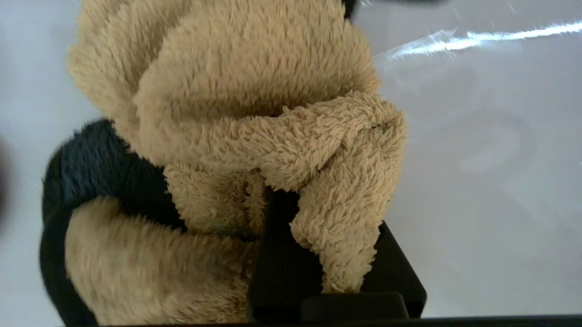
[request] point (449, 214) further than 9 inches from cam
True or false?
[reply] false
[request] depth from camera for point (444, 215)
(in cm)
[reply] roughly 13.4 centimeters
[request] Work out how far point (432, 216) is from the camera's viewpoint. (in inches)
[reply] roughly 5.3 inches
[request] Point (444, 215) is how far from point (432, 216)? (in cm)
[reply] roughly 0.6 centimeters
